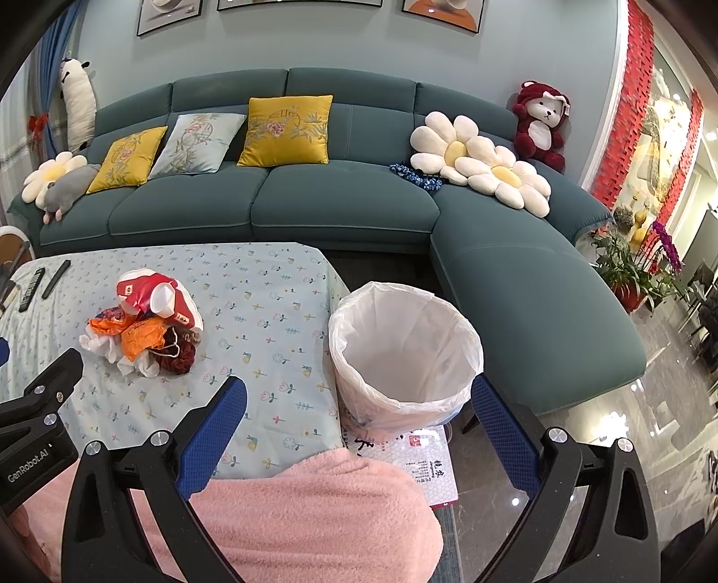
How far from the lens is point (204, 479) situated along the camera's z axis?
6.7 centimetres

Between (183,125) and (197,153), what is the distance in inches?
10.88

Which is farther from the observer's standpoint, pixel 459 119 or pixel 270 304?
pixel 459 119

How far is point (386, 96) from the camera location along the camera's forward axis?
1219 millimetres

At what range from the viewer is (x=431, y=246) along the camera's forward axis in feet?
3.33

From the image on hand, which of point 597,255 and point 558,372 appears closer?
point 558,372

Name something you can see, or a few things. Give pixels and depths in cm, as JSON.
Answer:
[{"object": "table", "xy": [269, 314], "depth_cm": 47.1}, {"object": "trash bin", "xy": [405, 358], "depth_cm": 60.9}]

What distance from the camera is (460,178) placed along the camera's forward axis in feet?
3.97

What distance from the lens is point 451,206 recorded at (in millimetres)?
1024

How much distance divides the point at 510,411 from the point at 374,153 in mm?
1448

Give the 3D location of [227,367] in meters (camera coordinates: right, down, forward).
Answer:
(-0.204, 0.101, 0.384)

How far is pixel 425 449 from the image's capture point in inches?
21.85

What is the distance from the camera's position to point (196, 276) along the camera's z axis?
51.6 cm

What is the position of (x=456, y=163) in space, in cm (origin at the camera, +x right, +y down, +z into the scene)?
(49.5, -71.5, 125.7)

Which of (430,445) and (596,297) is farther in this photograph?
(596,297)

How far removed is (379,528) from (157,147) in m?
1.75

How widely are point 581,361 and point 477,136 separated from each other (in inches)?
51.39

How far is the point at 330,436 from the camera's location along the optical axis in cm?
33.6
